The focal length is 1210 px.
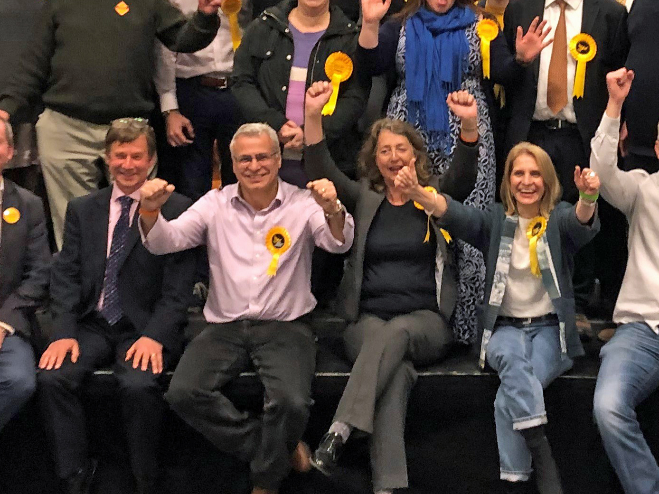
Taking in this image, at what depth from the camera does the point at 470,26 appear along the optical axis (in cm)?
395

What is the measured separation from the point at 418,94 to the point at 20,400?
1555mm

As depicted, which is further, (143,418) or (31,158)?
(31,158)

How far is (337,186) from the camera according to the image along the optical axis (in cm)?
389

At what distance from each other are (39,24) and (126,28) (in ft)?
0.98

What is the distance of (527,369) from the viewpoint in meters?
3.46

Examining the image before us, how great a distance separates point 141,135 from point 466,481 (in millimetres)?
1452

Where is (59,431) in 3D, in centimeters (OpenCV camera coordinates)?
(-79, 54, 370)

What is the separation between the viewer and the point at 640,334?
352cm

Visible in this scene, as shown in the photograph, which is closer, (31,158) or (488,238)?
(488,238)

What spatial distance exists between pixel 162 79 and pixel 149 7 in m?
0.27

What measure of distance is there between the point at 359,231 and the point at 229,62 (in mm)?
1083

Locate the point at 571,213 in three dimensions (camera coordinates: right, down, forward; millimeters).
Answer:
(733, -100, 3617)

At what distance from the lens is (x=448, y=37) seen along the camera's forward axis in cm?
394

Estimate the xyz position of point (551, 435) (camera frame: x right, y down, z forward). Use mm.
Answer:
(667, 566, 3610)

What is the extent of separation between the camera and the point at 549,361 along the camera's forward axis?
3534 mm

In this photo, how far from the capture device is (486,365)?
3.63 metres

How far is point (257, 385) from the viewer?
3707 mm

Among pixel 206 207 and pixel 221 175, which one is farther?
pixel 221 175

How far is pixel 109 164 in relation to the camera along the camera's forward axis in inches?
150

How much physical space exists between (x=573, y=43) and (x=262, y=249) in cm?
123
